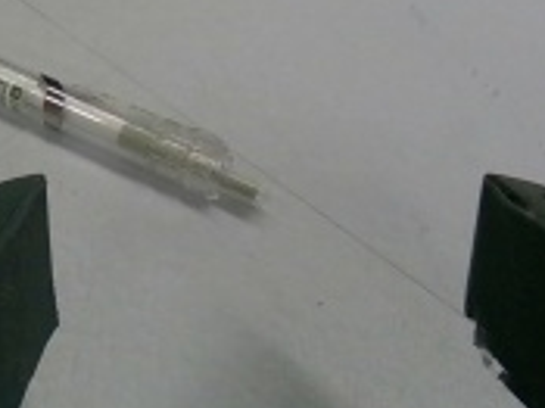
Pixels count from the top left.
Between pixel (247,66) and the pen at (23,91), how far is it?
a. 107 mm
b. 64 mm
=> b
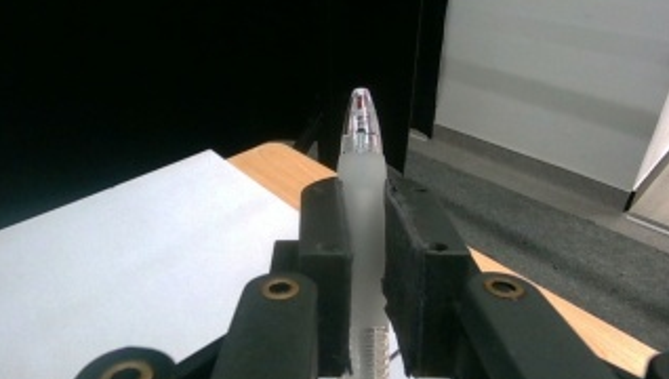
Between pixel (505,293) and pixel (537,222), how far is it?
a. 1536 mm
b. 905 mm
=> a
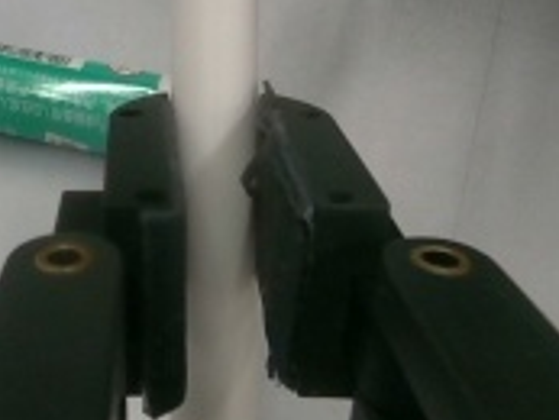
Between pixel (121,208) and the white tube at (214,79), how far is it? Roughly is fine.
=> 22 mm
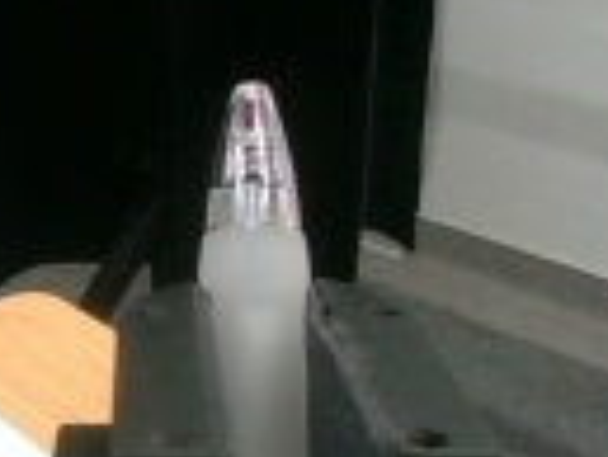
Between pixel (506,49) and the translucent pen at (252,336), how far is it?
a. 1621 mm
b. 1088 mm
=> a
